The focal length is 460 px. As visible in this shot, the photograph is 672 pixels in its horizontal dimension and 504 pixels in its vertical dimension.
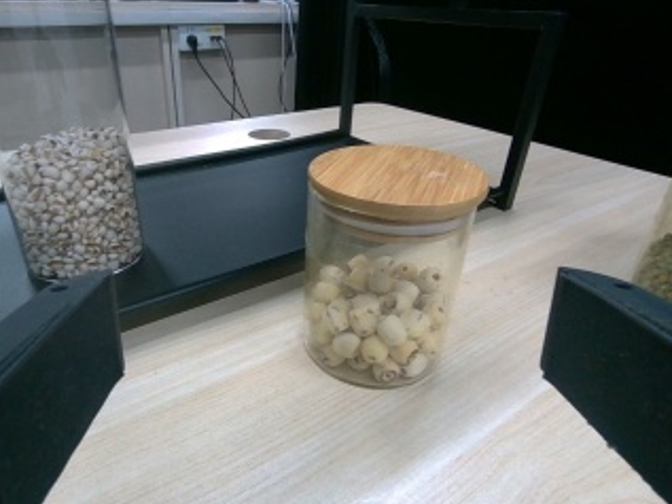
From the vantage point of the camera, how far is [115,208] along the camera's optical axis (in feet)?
0.76

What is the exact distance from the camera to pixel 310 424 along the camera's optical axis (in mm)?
179

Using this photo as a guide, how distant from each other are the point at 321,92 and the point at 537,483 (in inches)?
62.16

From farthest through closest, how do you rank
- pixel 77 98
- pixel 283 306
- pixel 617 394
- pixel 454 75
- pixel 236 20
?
pixel 236 20
pixel 454 75
pixel 283 306
pixel 77 98
pixel 617 394

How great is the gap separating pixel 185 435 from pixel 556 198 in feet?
1.24

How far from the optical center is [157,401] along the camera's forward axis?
182mm

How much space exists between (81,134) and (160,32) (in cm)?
182.7

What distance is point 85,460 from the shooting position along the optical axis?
15.4 centimetres

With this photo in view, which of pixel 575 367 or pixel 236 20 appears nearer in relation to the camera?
pixel 575 367

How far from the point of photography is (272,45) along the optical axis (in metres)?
2.14

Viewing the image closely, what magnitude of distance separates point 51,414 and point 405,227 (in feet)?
0.39

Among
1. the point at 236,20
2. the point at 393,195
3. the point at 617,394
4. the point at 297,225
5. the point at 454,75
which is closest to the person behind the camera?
the point at 617,394

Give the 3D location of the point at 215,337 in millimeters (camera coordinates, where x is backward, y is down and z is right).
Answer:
(-221, 42, -59)

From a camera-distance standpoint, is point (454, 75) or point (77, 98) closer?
point (77, 98)

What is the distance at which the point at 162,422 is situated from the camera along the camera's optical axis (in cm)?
17.3

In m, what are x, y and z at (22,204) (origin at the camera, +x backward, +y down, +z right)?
(-0.213, -0.024, -0.155)

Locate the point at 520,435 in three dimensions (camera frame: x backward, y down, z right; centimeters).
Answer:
(-18.4, 7.1, 7.1)

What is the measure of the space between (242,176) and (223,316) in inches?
7.72

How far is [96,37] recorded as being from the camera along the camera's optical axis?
0.20 meters

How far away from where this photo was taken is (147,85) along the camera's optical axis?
5.875 ft

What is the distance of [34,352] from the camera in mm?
67

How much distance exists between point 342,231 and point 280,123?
0.51 metres

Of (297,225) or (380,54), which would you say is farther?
(380,54)
